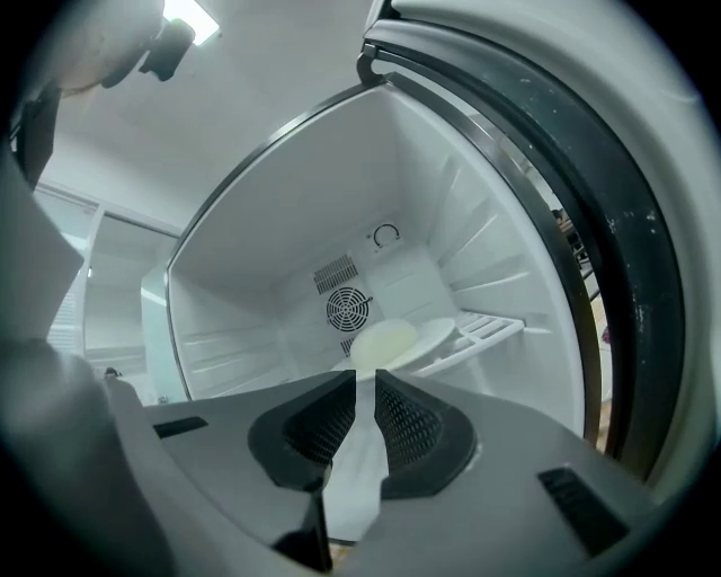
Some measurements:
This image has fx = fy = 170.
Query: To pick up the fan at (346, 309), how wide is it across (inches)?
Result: 3.2 in.
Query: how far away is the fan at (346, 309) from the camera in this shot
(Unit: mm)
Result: 310 mm.
